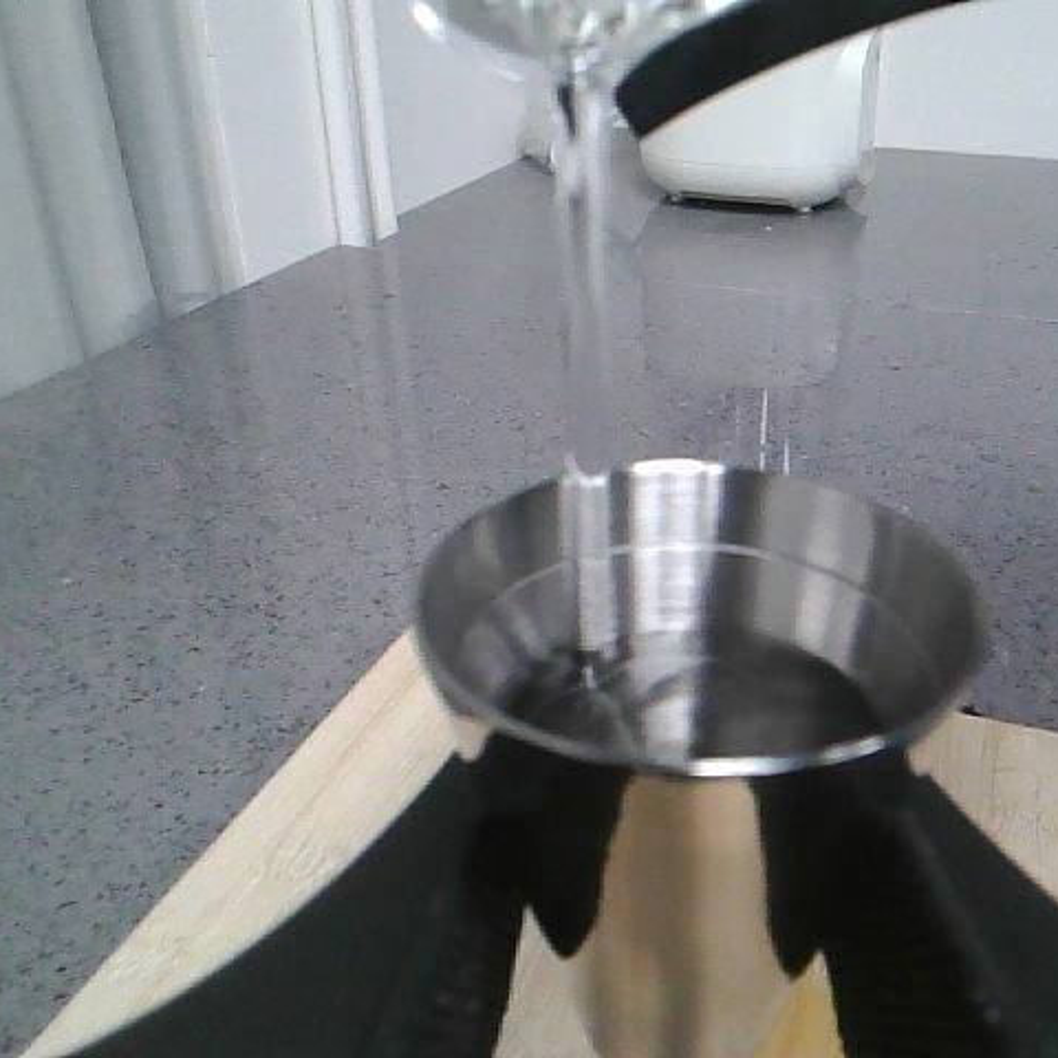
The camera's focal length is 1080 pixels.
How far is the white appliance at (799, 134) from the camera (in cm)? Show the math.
Physical size ≈ 20.7 cm
Edge pixels: (671, 193), (876, 100)
Size in pixels = √((876 − 671)² + (193 − 100)²) = 225 px
Distance from the camera = focal length × physical size / size in pixels = 1080 × 20.7 / 225 = 99.4 cm
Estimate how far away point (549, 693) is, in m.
0.108
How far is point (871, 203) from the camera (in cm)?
105.4
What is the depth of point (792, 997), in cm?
10.5
